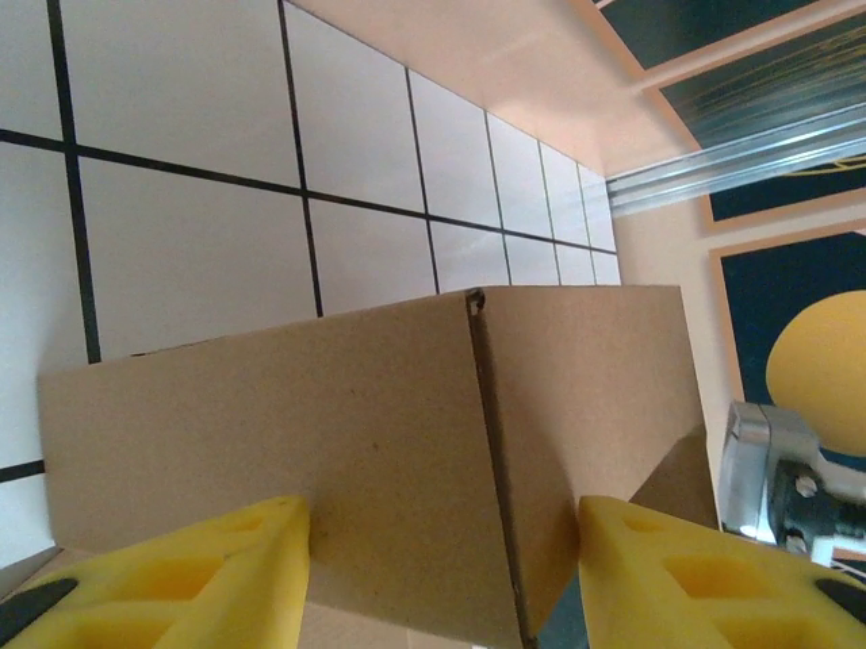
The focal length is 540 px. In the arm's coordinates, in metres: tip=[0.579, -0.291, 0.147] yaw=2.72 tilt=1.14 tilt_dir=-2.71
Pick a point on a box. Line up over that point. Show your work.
Box: at (443, 426)
Going straight down, the gripper lands at: (438, 522)
Error right in the picture ≈ -0.012 m
Error up in the picture ≈ 0.014 m
Picture right, in the arm's axes = (cos(yaw), sin(yaw)) = (cos(2.72), sin(2.72)) = (-0.912, 0.409)
Picture up, in the arm's axes = (-sin(yaw), cos(yaw)) = (-0.409, -0.912)
Move = error right · picture right + error up · picture up = -0.012 · (-0.912, 0.409) + 0.014 · (-0.409, -0.912) = (0.005, -0.018) m
New position = tip + move = (0.579, -0.291) + (0.005, -0.018) = (0.584, -0.309) m
Length of the move = √(0.005² + (-0.018)²) = 0.019 m
Already lined up (within 0.02 m)? 0.019 < 0.02, so yes
